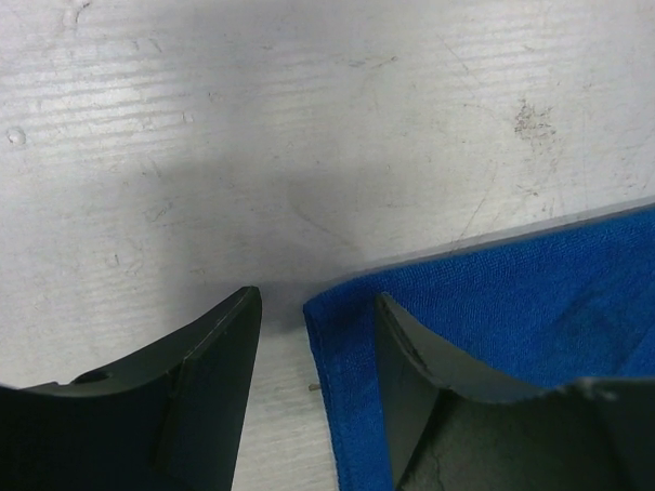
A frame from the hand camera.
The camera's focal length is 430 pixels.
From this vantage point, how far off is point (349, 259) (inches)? 6.2
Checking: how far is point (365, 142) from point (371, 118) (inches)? 0.3
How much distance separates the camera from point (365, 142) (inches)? 5.7
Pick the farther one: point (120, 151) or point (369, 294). point (369, 294)
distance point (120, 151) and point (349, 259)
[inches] 3.3
